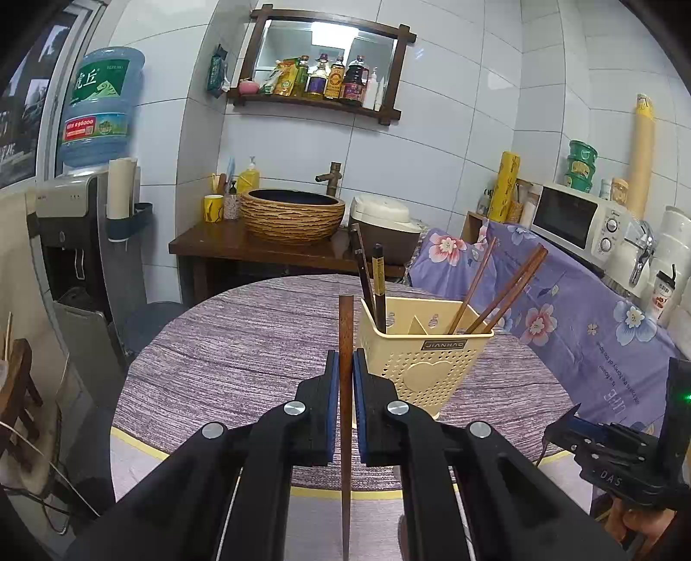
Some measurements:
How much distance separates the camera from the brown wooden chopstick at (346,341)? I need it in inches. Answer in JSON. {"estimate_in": 4.5}
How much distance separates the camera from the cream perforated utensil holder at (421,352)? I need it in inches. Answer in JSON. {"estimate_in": 9.7}
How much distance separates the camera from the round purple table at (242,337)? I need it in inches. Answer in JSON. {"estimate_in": 16.1}
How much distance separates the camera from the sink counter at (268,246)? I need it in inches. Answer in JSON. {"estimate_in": 31.9}
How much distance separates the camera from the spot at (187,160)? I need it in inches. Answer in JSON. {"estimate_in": 28.3}
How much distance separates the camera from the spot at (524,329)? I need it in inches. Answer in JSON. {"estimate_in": 31.1}
